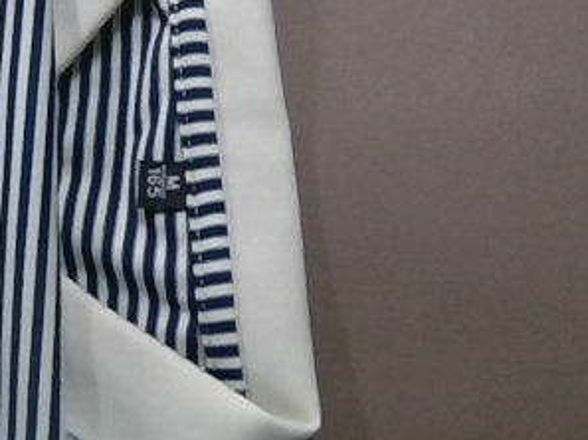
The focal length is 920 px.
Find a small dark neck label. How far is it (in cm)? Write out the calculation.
Pixel: (163, 181)
Endpoints: (162, 161), (162, 211)
Size in the image = 211 - 161 = 50 px
True size ≈ 1.4 cm
Depth = focal length · true size / size in the image = 920 · 1.4 / 50 = 25.8 cm
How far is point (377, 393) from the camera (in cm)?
24.9
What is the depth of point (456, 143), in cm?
25.6
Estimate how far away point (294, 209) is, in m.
0.254
